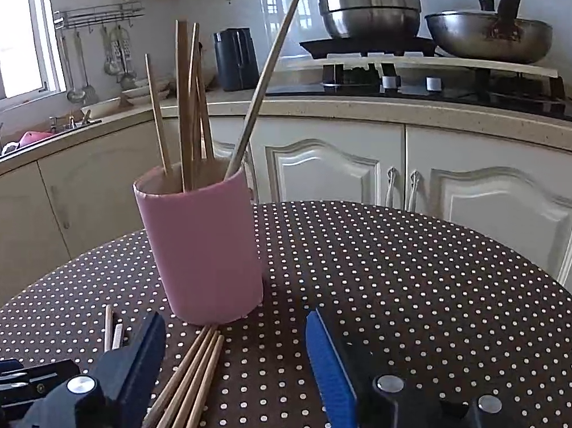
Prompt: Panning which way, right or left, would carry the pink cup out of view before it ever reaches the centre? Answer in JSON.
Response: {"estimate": "right"}

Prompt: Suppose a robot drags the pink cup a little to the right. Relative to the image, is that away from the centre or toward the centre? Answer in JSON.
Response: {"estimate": "toward the centre"}

